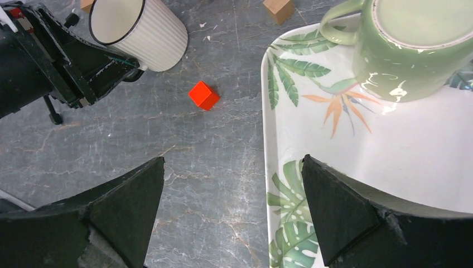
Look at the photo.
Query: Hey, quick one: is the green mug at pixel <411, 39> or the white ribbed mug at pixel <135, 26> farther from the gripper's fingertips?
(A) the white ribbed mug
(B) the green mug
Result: (A)
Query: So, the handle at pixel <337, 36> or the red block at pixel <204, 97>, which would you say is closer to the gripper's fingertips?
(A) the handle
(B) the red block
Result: (B)
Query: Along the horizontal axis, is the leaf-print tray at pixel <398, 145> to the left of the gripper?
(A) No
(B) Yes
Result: (A)
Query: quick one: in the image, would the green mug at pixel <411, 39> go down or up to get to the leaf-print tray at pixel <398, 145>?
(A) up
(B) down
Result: (B)
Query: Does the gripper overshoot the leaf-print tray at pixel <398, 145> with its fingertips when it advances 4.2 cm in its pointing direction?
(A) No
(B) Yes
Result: (A)
